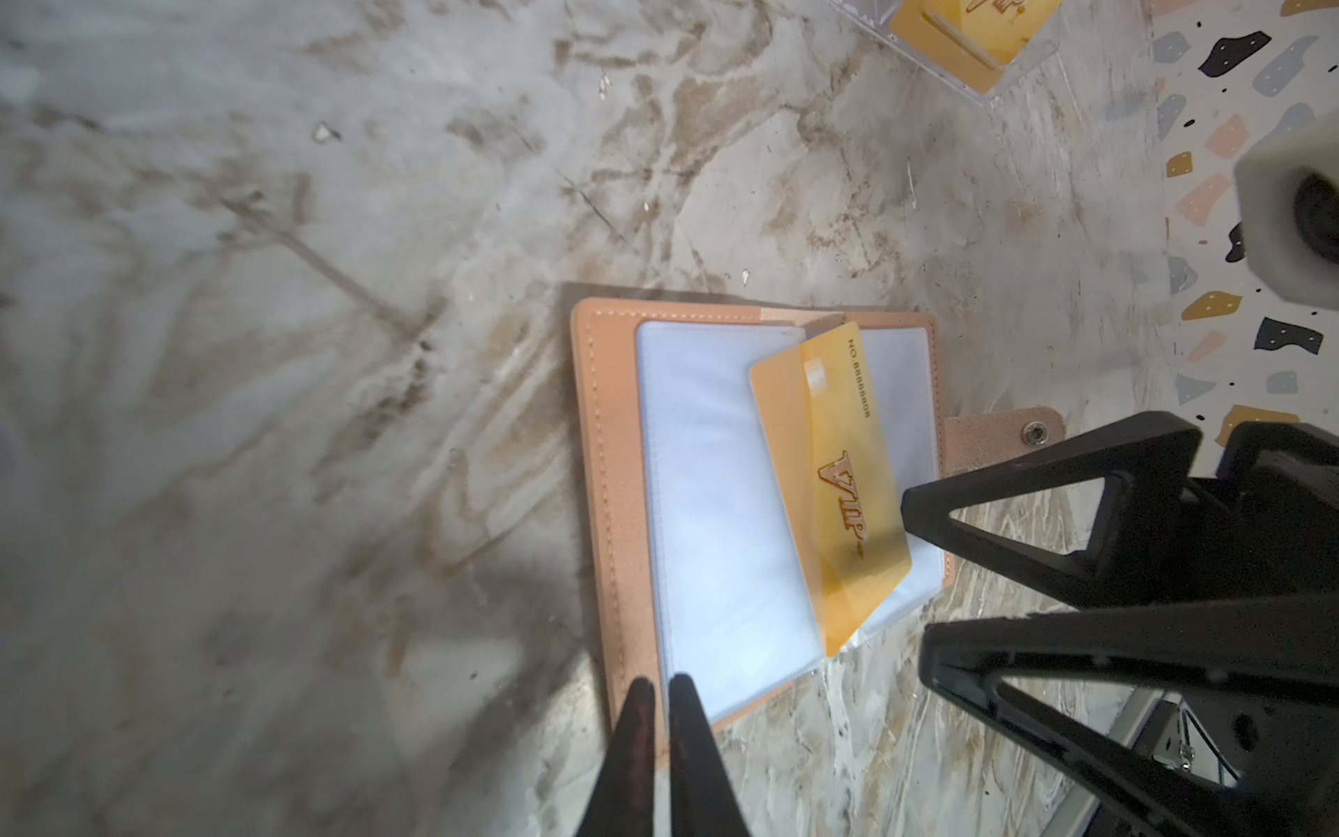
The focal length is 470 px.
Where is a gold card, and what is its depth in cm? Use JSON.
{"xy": [811, 385], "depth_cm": 14.0}
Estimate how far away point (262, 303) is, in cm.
7.9
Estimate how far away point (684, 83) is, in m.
0.13
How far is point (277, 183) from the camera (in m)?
0.08
